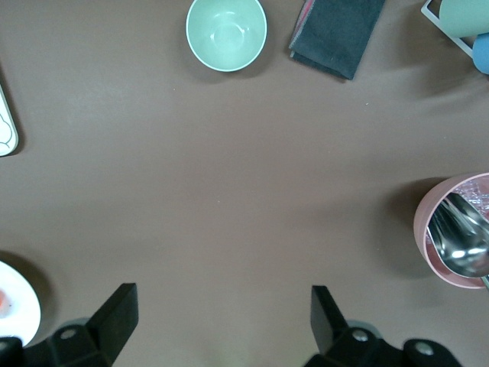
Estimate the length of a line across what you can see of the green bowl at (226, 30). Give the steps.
Actual size ≈ 11.9 cm
Opposite edges: (186, 35), (265, 35)
Apparent size = 265 − 186 = 79 px
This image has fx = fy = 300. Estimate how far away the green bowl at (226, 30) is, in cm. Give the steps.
Depth = focal length × actual size ÷ apparent size = 300 × 11.9 ÷ 79 = 45.2 cm
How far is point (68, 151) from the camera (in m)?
0.533
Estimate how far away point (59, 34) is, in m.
0.488
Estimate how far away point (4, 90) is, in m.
0.510
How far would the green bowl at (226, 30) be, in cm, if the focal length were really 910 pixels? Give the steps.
Depth = focal length × actual size ÷ apparent size = 910 × 11.9 ÷ 79 = 137.1 cm
